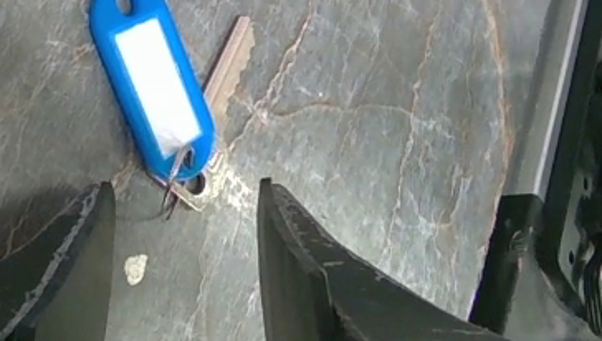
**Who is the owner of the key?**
The photo cannot show that.

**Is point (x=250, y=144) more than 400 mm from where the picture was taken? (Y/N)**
N

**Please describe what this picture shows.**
A key attached to a blue tag with a blank white label lies on a grey, veined stone-like surface, with dark gripper fingers visible at the bottom of the view.

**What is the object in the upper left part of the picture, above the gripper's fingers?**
A key with a blue tag

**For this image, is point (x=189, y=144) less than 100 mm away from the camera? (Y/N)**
N

